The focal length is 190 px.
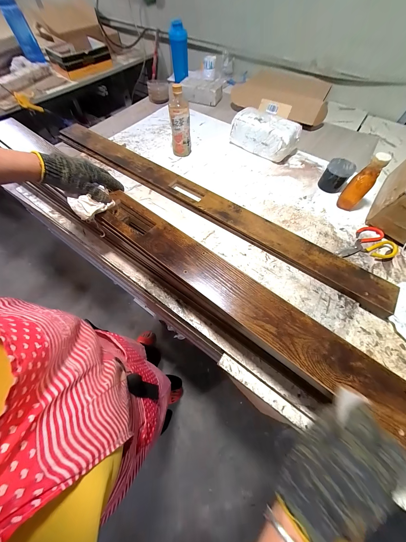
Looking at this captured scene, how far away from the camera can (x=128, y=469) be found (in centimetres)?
32.4

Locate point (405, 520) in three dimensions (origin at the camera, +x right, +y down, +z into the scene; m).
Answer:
(1.024, 1.262, 0.946)

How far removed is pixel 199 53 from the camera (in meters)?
1.351

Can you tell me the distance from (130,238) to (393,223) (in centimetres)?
73.1

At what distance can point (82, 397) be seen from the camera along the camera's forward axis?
0.200 meters

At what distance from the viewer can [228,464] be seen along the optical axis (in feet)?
3.193

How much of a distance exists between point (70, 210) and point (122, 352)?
0.430 m

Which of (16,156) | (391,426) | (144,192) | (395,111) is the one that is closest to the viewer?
(391,426)

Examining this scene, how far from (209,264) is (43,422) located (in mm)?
292

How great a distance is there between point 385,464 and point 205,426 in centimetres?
113.1

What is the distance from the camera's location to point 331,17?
0.803 m

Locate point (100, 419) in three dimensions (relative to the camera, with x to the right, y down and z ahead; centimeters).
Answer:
(-10.9, 15.8, 19.9)

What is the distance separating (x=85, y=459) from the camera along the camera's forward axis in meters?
0.166

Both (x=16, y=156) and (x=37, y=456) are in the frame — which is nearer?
(x=37, y=456)

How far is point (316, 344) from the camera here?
11.83 inches

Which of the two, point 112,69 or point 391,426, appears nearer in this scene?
point 391,426

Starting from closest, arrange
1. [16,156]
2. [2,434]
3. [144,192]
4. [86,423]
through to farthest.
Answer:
[2,434], [86,423], [16,156], [144,192]

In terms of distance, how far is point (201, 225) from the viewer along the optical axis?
579 mm

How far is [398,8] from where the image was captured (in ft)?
2.623

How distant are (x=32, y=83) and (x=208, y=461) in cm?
253.2

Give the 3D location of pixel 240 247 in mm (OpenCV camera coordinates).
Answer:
(108, -67, 540)

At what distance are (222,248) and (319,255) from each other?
26.2 cm

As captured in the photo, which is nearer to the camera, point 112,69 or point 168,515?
point 168,515
